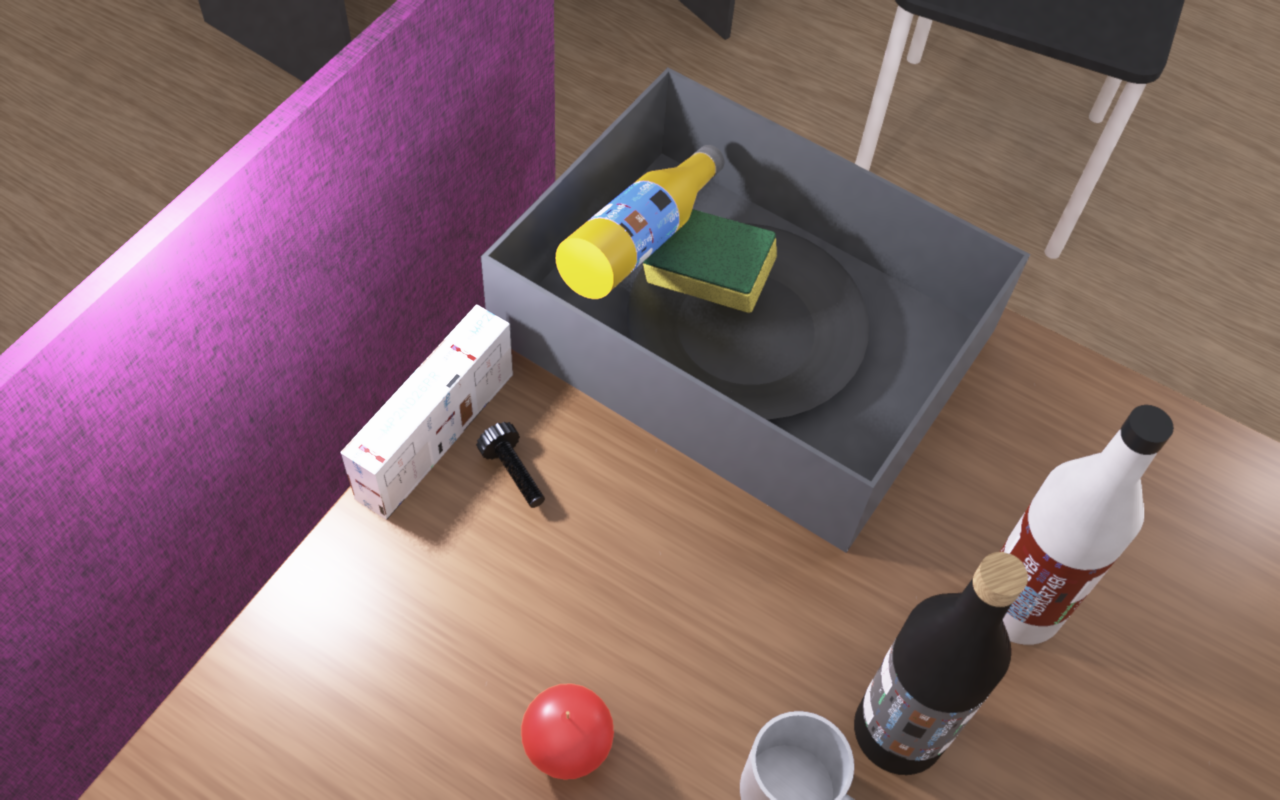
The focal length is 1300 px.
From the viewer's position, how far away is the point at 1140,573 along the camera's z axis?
1154 mm

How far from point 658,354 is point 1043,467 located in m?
0.374

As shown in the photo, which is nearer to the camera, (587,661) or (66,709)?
(587,661)

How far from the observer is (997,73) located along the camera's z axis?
264.7 centimetres

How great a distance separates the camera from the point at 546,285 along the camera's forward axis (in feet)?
4.235

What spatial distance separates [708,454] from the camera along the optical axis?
1.171m

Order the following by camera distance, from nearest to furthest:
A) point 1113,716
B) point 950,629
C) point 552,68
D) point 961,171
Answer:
point 950,629 < point 1113,716 < point 552,68 < point 961,171

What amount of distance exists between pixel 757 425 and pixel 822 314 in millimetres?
234

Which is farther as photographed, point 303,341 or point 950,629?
point 303,341

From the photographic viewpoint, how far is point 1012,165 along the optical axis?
2.511m

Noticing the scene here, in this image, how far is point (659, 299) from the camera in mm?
1274

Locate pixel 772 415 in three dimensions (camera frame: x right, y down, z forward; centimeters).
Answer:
(12.2, 1.4, 119.6)

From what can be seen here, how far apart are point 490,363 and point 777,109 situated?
1.544 metres

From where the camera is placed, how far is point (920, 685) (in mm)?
905

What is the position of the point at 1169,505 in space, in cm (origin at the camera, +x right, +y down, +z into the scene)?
(48.6, 9.7, 119.3)

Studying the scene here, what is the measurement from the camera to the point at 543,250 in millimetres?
1258

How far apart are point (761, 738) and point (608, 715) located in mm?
119
